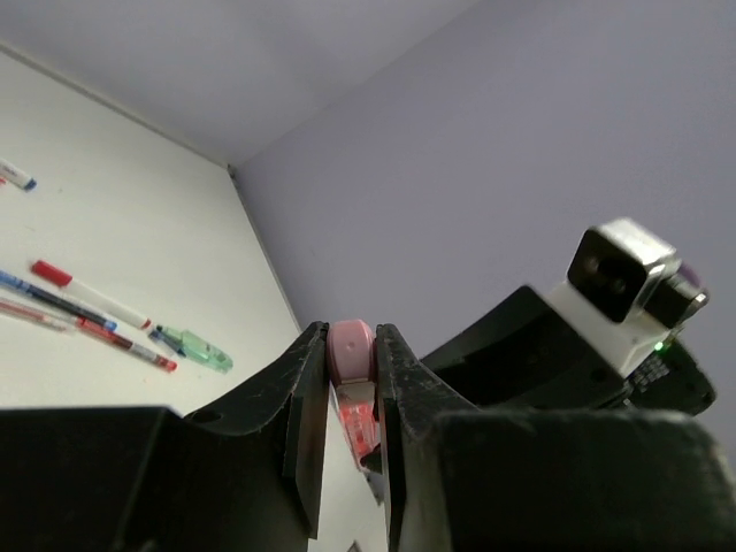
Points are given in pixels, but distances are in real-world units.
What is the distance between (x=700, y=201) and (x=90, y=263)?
33.22 inches

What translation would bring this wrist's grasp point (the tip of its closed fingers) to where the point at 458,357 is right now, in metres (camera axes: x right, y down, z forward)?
(0.048, 0.020, 0.068)

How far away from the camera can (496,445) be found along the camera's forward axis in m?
0.032

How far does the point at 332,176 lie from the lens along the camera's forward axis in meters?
0.900

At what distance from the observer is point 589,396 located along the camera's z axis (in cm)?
19.9

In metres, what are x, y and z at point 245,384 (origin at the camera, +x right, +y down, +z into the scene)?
(-0.025, 0.021, 0.091)

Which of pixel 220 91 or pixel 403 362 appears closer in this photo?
pixel 403 362

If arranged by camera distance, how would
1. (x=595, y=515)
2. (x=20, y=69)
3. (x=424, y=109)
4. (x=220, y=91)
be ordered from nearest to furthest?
1. (x=595, y=515)
2. (x=20, y=69)
3. (x=220, y=91)
4. (x=424, y=109)

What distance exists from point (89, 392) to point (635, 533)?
1.479ft

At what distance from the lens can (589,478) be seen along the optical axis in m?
0.031

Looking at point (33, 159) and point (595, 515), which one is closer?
point (595, 515)

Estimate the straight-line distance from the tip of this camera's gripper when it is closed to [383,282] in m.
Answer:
0.699

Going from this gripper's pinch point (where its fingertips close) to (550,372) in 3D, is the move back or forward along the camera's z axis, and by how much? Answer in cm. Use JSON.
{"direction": "forward", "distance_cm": 7.4}

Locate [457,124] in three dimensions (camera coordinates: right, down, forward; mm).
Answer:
(158, -291, 827)

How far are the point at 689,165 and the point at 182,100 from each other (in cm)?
82.3

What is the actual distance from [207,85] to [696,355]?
2.894 ft

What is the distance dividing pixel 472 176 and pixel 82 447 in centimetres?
83.0

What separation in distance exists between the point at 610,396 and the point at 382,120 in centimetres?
77.6

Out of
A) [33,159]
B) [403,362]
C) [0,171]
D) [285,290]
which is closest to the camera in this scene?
[403,362]

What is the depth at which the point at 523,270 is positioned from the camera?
30.28 inches

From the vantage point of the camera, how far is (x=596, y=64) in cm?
75.8

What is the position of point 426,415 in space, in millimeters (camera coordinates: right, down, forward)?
(4, 10, 34)

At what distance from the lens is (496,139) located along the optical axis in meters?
0.802

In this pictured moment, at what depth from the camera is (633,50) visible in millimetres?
741

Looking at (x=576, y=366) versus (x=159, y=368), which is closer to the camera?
(x=576, y=366)

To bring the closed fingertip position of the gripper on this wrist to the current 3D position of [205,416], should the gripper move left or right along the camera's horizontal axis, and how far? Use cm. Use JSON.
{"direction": "left", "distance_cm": 2.2}

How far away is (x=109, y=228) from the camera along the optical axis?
51.4 cm
